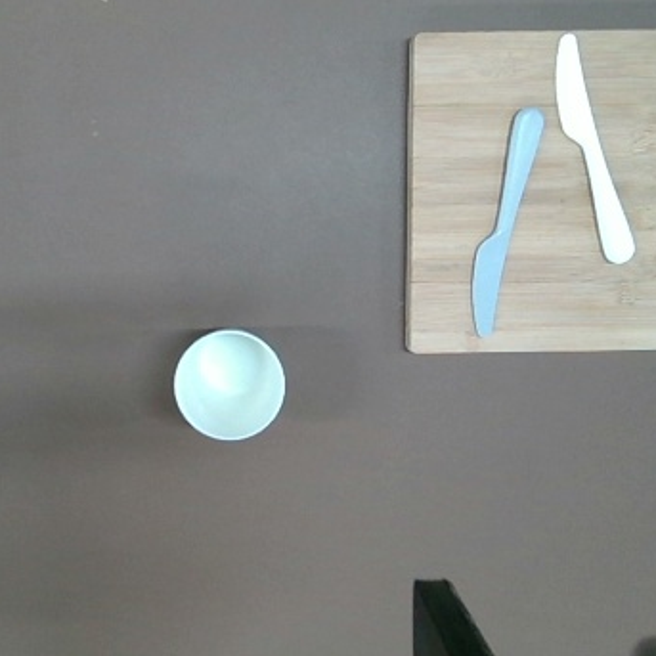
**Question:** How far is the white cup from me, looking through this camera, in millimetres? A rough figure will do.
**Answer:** about 571 millimetres

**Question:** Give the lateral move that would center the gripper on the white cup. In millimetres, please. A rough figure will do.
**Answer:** 3 millimetres right

